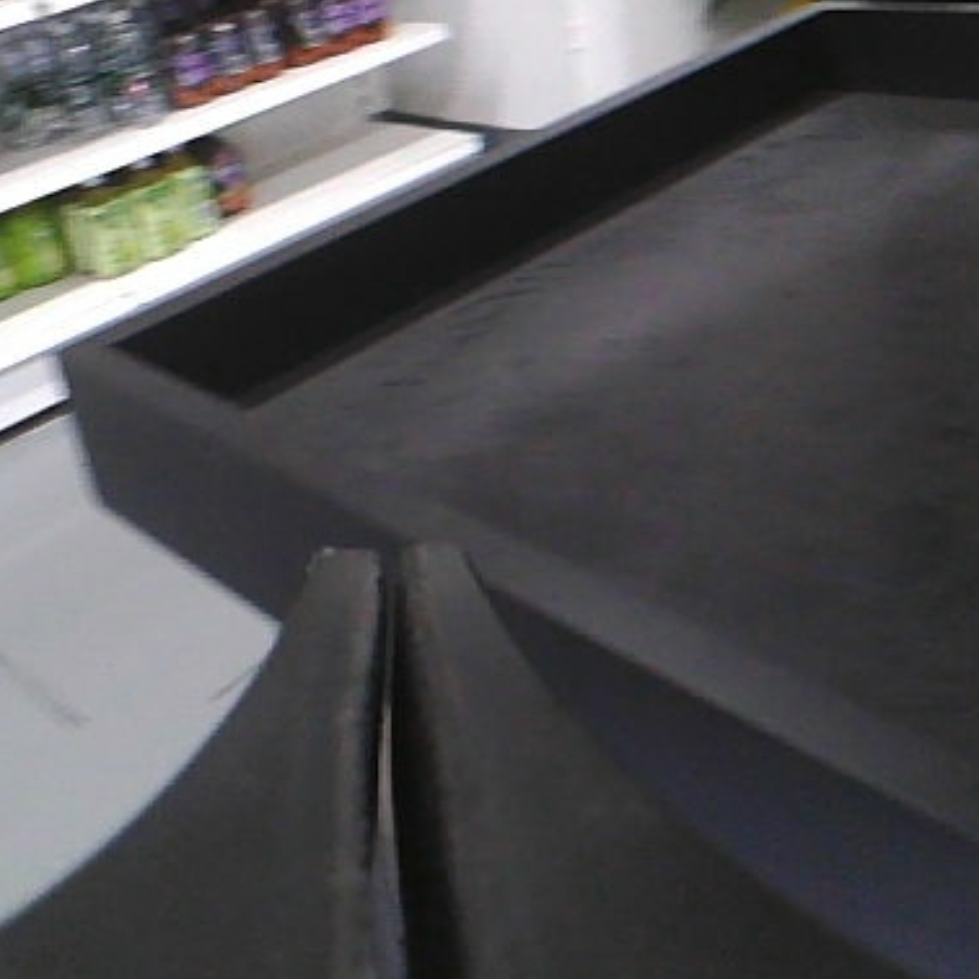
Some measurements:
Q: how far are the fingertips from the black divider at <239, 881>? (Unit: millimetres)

Roughly 54 mm.

